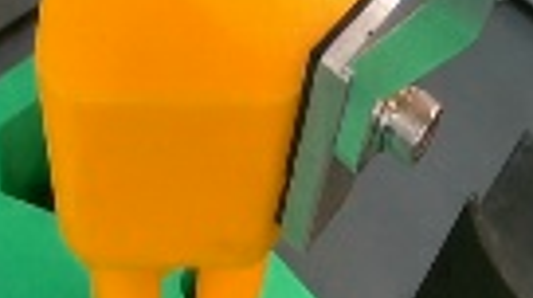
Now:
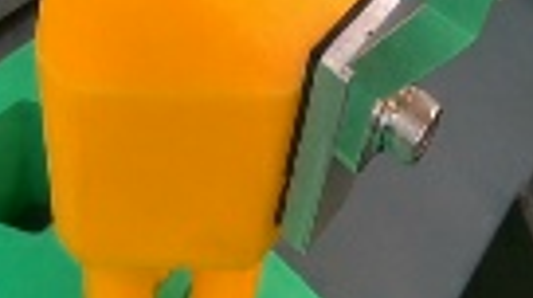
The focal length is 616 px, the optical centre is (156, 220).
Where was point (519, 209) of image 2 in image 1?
[468, 214]
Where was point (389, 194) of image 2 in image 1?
[367, 192]
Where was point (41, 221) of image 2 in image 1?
hidden
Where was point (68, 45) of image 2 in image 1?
moved
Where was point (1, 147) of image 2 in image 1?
[27, 135]
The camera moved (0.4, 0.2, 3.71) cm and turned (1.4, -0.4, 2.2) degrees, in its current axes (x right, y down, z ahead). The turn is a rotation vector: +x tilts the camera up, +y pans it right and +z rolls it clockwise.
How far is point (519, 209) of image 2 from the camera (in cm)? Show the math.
Same point in image 1: (468, 214)
Lens distortion: small
Corrected for the turn = (468, 214) rotated by (-1.4, 0.4, -2.2) degrees = (473, 217)
Disparity in x = 473 - 519 = -46 px
Pixels from centre = 473 - 156 = 317 px
Depth = (focal length * move right - pixels from centre * move ahead) / disparity = (616 * 0.4 - 317 * 3.71) / (-46) = (246.4 - 1176.07) / (-46) = -929.67 / (-46) = 20.2 cm
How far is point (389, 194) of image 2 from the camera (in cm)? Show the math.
Same point in image 1: (367, 192)
Lens distortion: small, but non-square pixels can throw off triangulation
Depth ~ 29.9 cm
